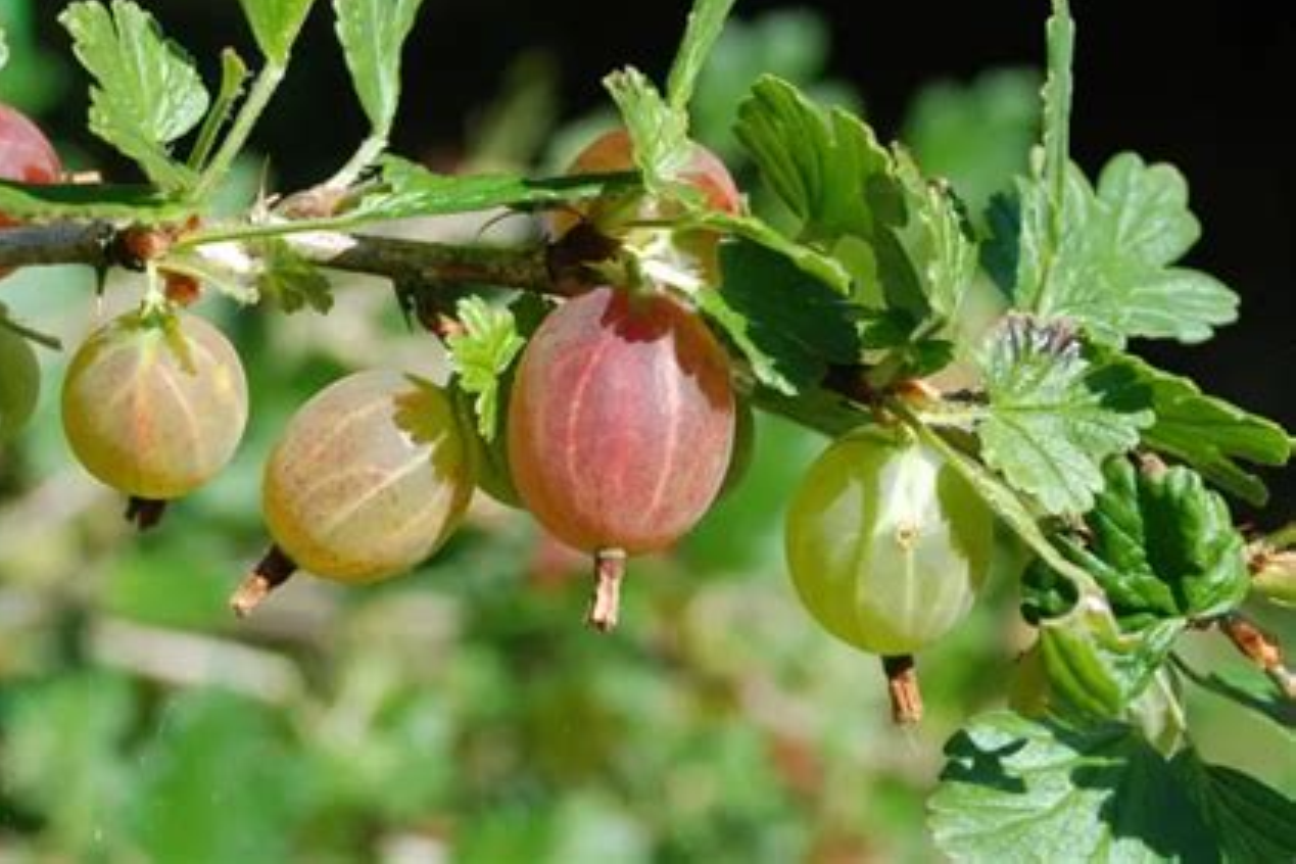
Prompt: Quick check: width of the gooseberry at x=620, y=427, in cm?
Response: about 1.7cm

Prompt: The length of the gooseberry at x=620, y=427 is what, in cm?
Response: about 2.5cm

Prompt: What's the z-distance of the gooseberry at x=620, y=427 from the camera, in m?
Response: about 0.279m

